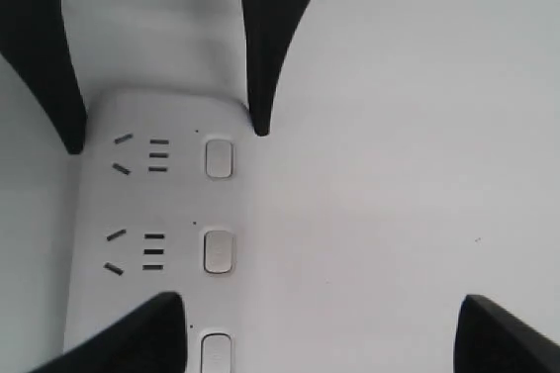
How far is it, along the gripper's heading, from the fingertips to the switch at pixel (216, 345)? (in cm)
Approximately 6.6 centimeters.

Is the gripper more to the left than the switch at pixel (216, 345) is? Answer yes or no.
no

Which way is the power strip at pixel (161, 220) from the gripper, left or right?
Left, as far as I can tell.

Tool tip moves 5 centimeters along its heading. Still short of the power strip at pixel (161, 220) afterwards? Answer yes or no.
yes

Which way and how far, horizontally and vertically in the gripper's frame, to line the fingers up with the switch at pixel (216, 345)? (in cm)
Go 4.1 centimeters to the left and 4.3 centimeters down.

